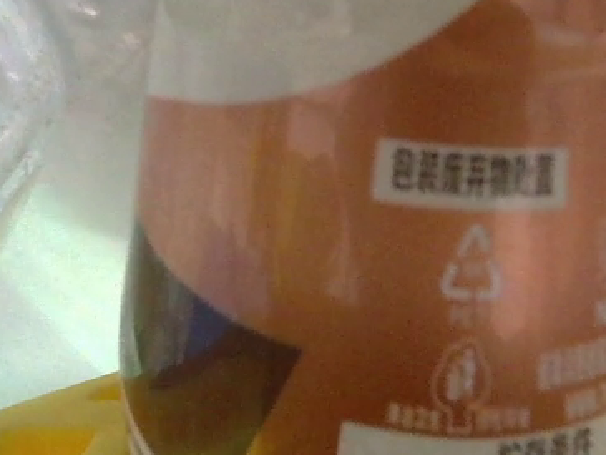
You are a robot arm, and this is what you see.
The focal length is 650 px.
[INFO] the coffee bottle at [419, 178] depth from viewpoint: 51 mm.
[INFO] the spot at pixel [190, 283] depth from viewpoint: 59 mm.
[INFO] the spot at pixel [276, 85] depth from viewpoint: 54 mm.
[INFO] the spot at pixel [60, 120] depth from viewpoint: 97 mm.
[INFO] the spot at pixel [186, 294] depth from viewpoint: 59 mm.
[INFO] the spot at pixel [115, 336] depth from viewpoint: 125 mm.
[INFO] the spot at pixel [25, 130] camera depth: 99 mm.
